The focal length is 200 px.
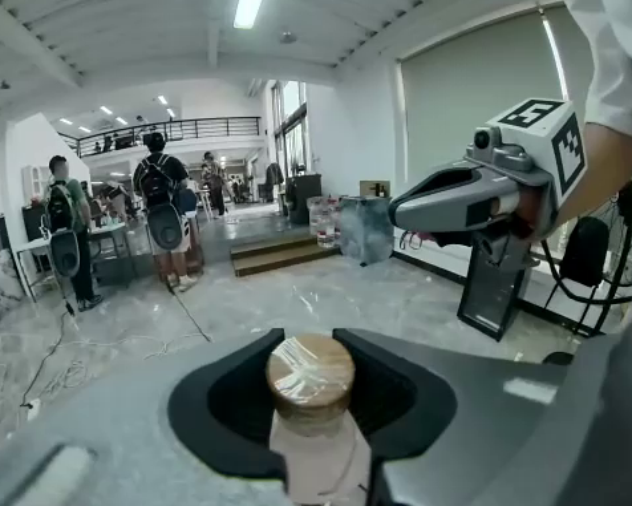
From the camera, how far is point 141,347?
3.767 ft

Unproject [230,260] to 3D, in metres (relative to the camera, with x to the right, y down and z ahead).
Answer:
(-1.236, 0.128, 2.758)

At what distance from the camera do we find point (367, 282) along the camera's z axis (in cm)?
206.5

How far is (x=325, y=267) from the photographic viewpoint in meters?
2.456

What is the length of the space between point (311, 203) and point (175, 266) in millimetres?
2099

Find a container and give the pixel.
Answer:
(317,442)

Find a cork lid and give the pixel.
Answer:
[310,373]

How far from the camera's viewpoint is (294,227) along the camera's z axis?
3.245m

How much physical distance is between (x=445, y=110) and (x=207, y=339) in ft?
9.996

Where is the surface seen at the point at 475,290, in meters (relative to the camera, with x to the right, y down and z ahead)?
(1.124, 0.279, 1.215)

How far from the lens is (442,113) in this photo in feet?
5.427

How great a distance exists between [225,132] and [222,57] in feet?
19.162

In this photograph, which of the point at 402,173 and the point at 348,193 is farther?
the point at 348,193

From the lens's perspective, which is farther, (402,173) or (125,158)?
(125,158)

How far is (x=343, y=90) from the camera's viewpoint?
2561mm

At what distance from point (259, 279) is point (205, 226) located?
2221mm

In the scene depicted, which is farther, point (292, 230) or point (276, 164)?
point (276, 164)

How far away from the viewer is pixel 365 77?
2110mm

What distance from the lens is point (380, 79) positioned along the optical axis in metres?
1.934
